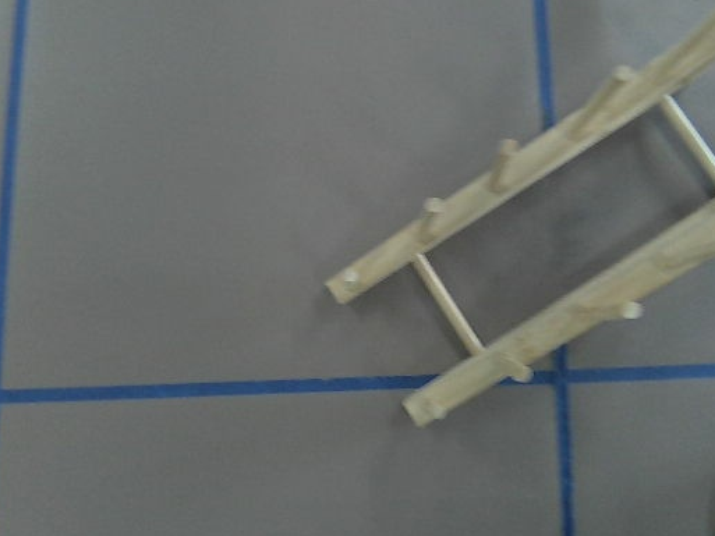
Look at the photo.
Operator: What distance separates the surface at 99,345 from the surface at 535,185?
Robot: 0.34 m.
Operator: From the camera's point of view, is the surface at 545,261 more than 1 m away?
Robot: No.
Operator: Give me the range from the camera to the surface at 434,0.
Robot: 0.50 m.
Operator: Judging from the image, how far is the surface at 545,261 from the surface at 560,525?
Robot: 0.18 m.
Operator: Quick one: depth of the surface at 527,234?
Robot: 0.48 m.
Operator: Estimate the camera's range to the surface at 535,185.
Robot: 0.48 m.
Operator: What distance is the surface at 632,526 from the camera at?
Robot: 0.45 m.
